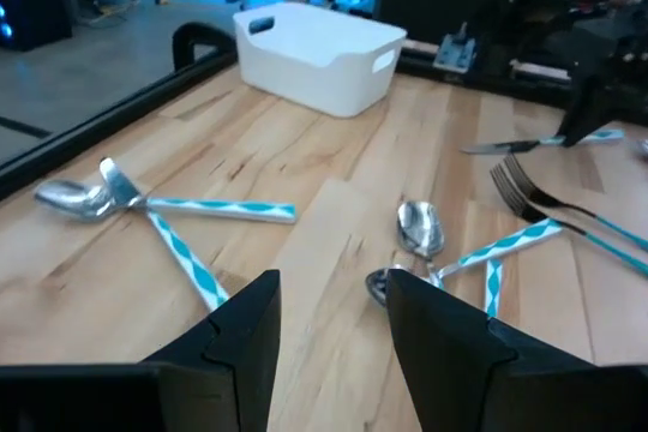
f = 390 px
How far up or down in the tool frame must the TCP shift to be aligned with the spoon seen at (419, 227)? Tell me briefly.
You'd move 5.4 centimetres down.
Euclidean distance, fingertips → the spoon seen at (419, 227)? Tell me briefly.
Roughly 21.4 centimetres.
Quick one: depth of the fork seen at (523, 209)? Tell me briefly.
35.7 centimetres or so.
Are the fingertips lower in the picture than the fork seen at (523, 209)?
Yes.
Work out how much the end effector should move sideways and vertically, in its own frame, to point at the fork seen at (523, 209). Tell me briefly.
You'd move 19.7 centimetres to the right and 5.7 centimetres down.
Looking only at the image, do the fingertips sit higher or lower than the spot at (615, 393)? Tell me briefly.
The fingertips are higher in the image.
